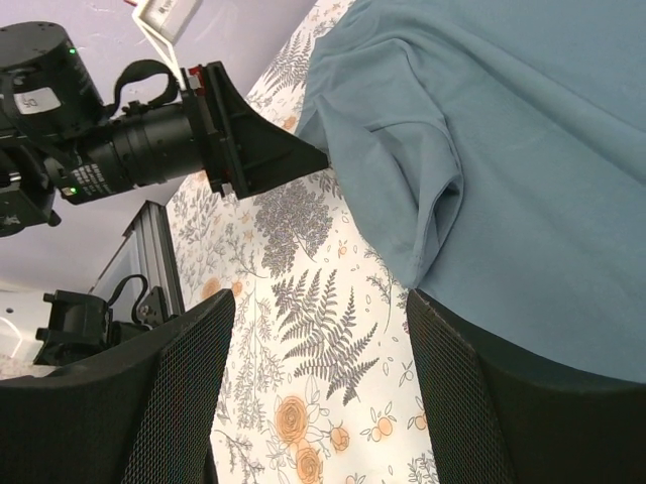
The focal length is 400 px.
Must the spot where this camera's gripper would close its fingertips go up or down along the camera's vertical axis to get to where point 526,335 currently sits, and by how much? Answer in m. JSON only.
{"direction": "down", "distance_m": 0.036}

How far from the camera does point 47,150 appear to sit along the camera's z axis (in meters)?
0.266

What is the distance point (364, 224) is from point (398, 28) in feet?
0.760

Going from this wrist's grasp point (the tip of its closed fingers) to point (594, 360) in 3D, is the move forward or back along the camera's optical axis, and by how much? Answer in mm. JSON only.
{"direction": "forward", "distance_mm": 70}

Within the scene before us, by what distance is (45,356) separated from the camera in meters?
0.435

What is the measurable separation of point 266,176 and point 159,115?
3.57 inches

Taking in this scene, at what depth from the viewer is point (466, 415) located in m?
0.088

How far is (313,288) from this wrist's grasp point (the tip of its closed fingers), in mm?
237

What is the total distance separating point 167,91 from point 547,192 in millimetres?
280

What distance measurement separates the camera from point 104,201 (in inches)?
27.95

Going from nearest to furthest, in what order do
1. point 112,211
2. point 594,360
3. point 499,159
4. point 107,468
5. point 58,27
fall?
point 107,468 → point 594,360 → point 58,27 → point 499,159 → point 112,211

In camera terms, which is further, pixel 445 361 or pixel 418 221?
pixel 418 221

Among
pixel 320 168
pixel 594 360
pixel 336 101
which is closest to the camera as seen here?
pixel 594 360

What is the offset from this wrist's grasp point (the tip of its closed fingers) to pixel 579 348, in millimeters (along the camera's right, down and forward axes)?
(149, 39, 76)

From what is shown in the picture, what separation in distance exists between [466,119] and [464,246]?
4.41 inches

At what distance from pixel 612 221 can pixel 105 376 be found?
270mm

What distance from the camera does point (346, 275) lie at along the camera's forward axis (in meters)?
0.362

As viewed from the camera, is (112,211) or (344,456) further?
(112,211)

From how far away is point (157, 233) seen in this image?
66.6 cm

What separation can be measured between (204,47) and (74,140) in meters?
0.407

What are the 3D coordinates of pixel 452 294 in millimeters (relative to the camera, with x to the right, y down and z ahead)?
(94, 35, 288)

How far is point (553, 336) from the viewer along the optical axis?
0.236 meters

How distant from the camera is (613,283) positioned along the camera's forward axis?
224 millimetres

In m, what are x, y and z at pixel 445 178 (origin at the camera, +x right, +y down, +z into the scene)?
(0.088, -0.049, 0.286)

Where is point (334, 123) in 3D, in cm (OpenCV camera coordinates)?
(1.2, -13.1, 42.1)

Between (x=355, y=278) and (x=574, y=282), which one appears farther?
(x=355, y=278)

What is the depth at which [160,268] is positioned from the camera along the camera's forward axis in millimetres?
613
